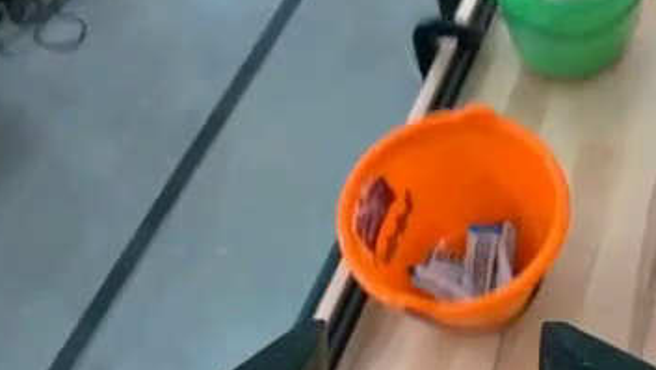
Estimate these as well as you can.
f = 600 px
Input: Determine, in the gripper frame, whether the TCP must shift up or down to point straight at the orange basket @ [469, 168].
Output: Go down.
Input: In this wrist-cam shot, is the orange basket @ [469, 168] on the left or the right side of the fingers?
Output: My answer: right.
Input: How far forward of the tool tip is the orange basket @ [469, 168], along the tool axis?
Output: Still 402 mm.
